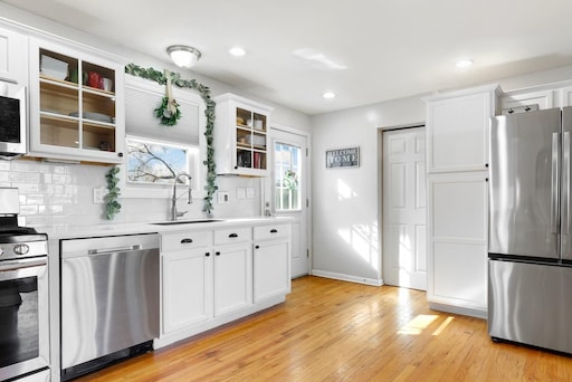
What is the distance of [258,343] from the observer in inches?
113

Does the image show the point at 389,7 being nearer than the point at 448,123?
Yes

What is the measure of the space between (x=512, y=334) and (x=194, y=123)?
3.49 meters

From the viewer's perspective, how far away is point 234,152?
3.79m

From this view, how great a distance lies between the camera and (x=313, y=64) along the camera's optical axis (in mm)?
3586

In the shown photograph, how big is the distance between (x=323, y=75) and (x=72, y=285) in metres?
3.02

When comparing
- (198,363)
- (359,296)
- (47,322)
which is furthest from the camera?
(359,296)

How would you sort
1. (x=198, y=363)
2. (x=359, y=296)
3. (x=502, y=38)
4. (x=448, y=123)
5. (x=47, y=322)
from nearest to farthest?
(x=47, y=322)
(x=198, y=363)
(x=502, y=38)
(x=448, y=123)
(x=359, y=296)

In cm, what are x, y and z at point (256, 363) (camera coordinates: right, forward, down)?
(-21, 252, 125)

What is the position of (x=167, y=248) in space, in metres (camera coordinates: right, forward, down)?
(-0.91, 2.74, 0.45)

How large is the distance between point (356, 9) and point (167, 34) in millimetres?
1536

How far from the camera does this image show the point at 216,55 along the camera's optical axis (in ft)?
11.1

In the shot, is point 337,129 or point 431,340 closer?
point 431,340

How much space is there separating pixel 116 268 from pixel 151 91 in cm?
171

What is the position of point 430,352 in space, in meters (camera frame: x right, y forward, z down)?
(1.12, 2.68, 1.25)

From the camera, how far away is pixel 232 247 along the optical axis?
3.28m

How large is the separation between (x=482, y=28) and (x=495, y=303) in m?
2.25

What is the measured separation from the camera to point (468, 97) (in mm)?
3494

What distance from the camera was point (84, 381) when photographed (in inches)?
89.9

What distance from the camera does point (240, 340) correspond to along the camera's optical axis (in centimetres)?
295

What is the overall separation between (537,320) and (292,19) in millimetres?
3005

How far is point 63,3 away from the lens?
2551 mm

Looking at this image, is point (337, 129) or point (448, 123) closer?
point (448, 123)
